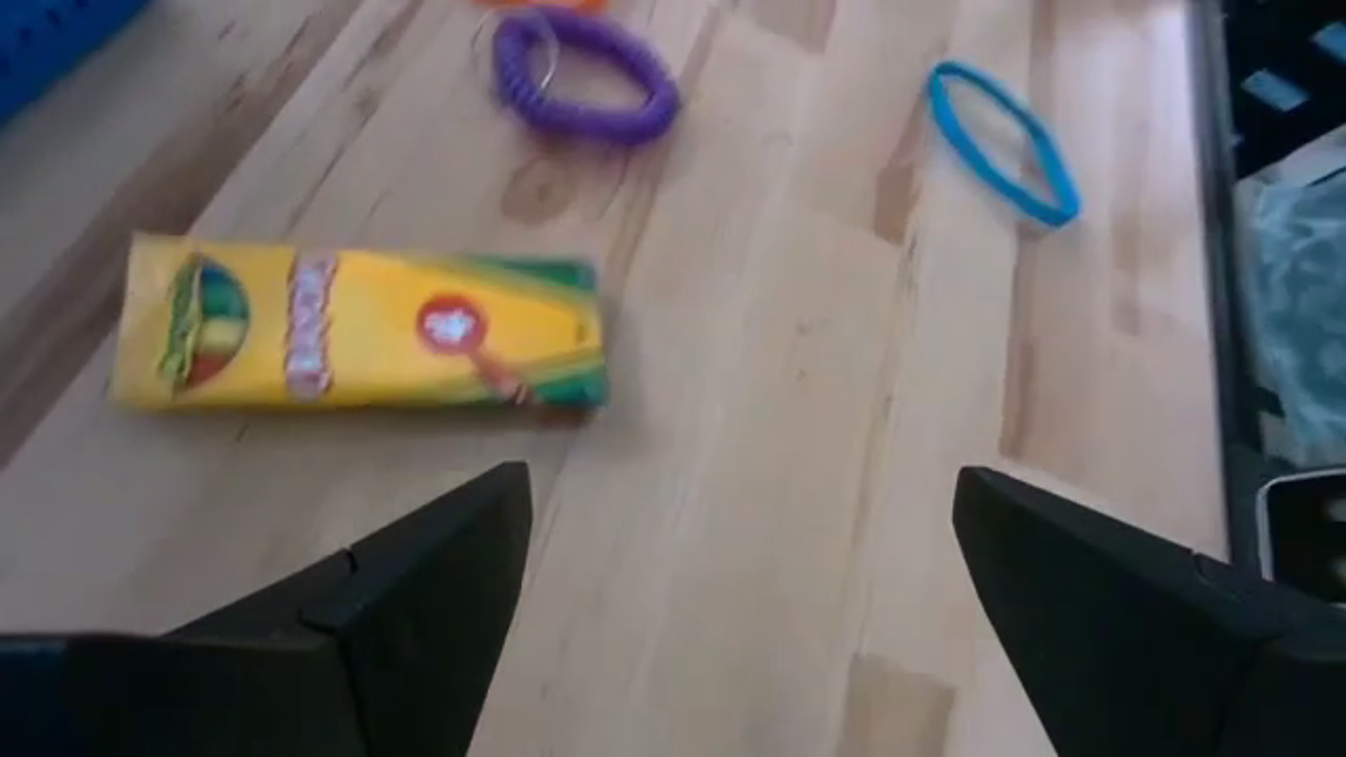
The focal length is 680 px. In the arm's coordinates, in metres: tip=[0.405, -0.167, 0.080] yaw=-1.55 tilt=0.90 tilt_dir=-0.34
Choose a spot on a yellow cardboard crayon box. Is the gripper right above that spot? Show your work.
Yellow cardboard crayon box: pixel (263, 324)
Where the gripper would land: (620, 570)
Error right in the image: about -0.081 m
Error up in the image: about 0.039 m
Image right, in the arm's axes = (cos(yaw), sin(yaw)) = (cos(-1.55), sin(-1.55)) = (0.021, -1.000)
Image up, in the arm's axes = (-sin(yaw), cos(yaw)) = (1.000, 0.021)
Move = error right * image right + error up * image up = -0.081 * (0.021, -1.000) + 0.039 * (1.000, 0.021) = (0.037, 0.082) m
New position = tip + move = (0.405, -0.167) + (0.037, 0.082) = (0.442, -0.085) m
Length of the move = sqrt(0.037^2 + 0.082^2) = 0.090 m
Lined up (within 0.02 m)? 0.090 >= 0.02, so no
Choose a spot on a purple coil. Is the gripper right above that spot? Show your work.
Purple coil: pixel (577, 118)
Where the gripper would land: (620, 570)
Error right in the image: about -0.024 m
Error up in the image: about 0.116 m
Image right, in the arm's axes = (cos(yaw), sin(yaw)) = (cos(-1.55), sin(-1.55)) = (0.021, -1.000)
Image up, in the arm's axes = (-sin(yaw), cos(yaw)) = (1.000, 0.021)
Move = error right * image right + error up * image up = -0.024 * (0.021, -1.000) + 0.116 * (1.000, 0.021) = (0.115, 0.026) m
New position = tip + move = (0.405, -0.167) + (0.115, 0.026) = (0.520, -0.141) m
Length of the move = sqrt(0.115^2 + 0.026^2) = 0.118 m
Lined up (within 0.02 m)? 0.118 >= 0.02, so no
